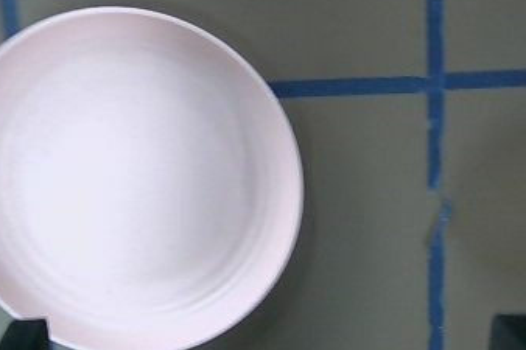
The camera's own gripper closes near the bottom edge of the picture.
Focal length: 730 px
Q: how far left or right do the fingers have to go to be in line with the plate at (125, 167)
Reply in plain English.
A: Something like 6.9 cm to the left.
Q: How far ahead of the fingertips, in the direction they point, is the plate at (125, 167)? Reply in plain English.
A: Something like 26.2 cm.
